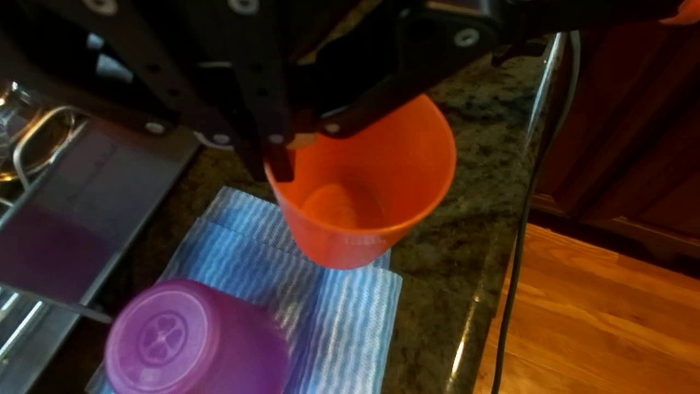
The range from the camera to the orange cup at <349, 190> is 0.226 m.
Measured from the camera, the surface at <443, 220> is 0.293 m away.
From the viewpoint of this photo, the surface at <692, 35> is 0.648 m away.
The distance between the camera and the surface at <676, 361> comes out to 1.080 m.
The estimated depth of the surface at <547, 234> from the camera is 1.283 m.
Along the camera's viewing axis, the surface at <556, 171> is 1.038 m out.
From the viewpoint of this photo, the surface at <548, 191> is 1.121 m away.
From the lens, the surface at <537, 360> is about 1.103 m away.
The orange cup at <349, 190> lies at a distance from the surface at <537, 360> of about 1.118 m.
